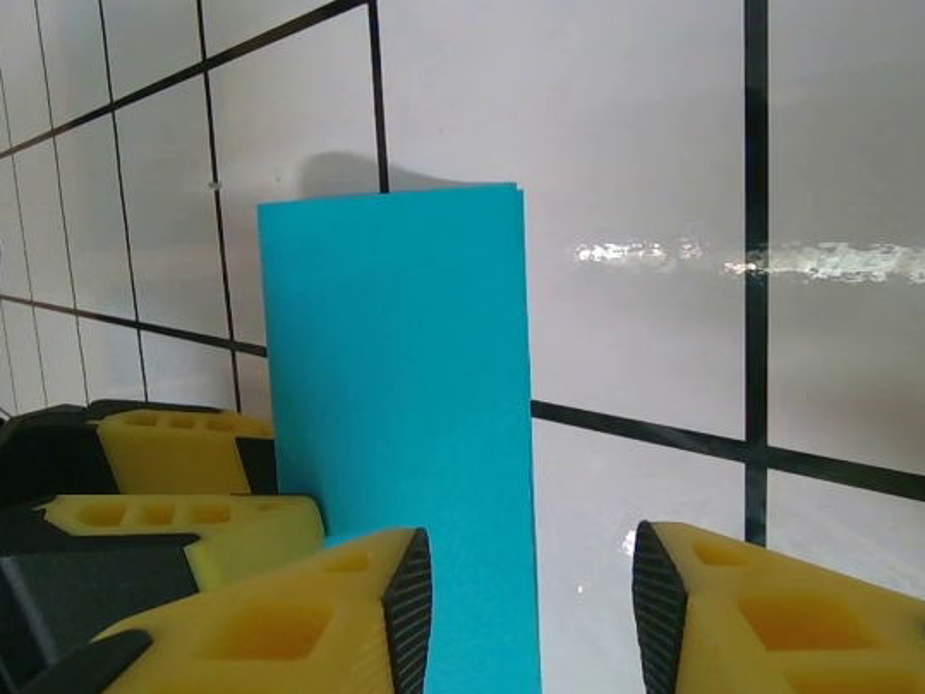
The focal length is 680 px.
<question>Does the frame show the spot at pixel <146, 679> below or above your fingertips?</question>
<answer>below</answer>
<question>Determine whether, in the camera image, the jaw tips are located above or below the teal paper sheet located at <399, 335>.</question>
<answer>below</answer>
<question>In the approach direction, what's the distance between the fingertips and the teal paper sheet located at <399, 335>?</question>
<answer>8.3 centimeters</answer>
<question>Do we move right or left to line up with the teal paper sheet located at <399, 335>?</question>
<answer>left</answer>
